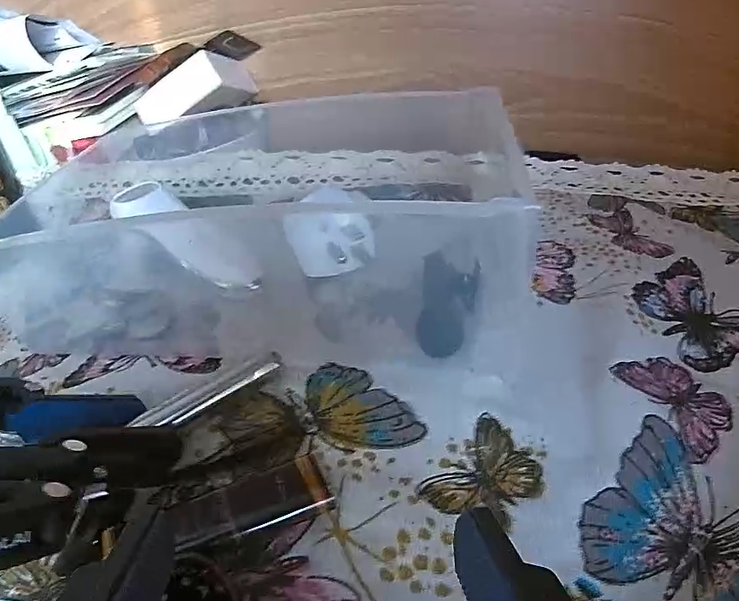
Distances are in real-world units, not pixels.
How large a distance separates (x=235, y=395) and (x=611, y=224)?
0.757 feet

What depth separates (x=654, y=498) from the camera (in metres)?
0.148

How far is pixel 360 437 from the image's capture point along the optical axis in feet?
0.596

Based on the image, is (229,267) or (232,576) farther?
(229,267)

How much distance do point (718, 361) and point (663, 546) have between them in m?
0.099

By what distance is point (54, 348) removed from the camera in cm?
23.8

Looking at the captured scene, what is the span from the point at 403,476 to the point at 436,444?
0.056 feet

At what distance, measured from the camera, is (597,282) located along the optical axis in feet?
0.805

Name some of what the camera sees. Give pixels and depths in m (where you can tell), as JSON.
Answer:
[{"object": "tube", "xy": [210, 393], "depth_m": 0.204}, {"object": "dark flat case", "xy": [240, 506], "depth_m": 0.151}, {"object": "white box", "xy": [197, 78], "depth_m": 0.345}, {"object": "white plug adapter", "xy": [334, 236], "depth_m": 0.175}, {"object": "bin", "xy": [497, 121]}]

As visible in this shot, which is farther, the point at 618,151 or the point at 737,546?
the point at 618,151

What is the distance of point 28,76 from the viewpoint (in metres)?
0.329

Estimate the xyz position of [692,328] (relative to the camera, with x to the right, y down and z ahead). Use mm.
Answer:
(151, 6, 212)

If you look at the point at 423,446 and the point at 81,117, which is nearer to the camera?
the point at 423,446

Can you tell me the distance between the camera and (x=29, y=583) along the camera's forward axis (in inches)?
5.27

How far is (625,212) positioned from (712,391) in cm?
15.0

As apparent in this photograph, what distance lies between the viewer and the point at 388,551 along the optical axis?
0.475 ft

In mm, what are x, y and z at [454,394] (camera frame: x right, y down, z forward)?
(32, 34, 192)

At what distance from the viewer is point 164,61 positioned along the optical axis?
341 millimetres
